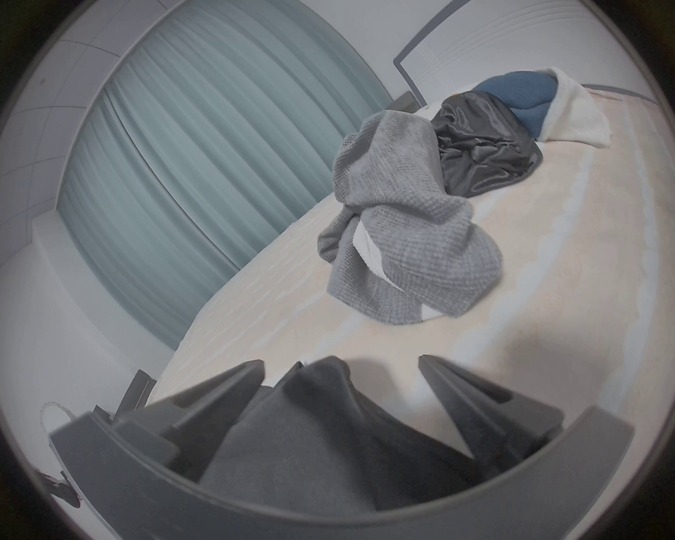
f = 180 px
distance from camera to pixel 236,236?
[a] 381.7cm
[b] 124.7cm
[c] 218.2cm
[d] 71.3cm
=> [b] 124.7cm
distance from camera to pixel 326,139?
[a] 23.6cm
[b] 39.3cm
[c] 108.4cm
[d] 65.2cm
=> [c] 108.4cm
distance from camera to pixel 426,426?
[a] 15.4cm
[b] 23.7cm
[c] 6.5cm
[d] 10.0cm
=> [c] 6.5cm
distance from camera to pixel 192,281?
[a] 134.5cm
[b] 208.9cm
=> [a] 134.5cm
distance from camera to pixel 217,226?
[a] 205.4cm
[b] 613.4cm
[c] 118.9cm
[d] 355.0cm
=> [c] 118.9cm
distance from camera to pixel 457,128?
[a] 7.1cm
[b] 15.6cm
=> [b] 15.6cm
